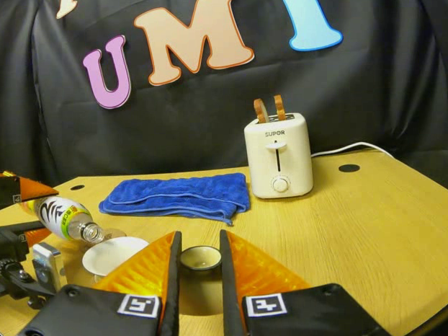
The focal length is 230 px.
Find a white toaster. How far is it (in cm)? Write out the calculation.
Position in the image: (278, 156)
Edge pixels: (247, 158), (310, 151)
Span in the image = √((310 - 247)² + (158 - 151)²) = 63 px
True span ≈ 12.6 cm
Depth = focal length · true span / span in the image = 230 · 12.6 / 63 = 46.0 cm
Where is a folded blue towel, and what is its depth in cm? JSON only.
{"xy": [176, 195], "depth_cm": 47.9}
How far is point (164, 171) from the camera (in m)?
0.953
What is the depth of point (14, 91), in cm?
112.8
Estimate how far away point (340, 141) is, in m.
0.614
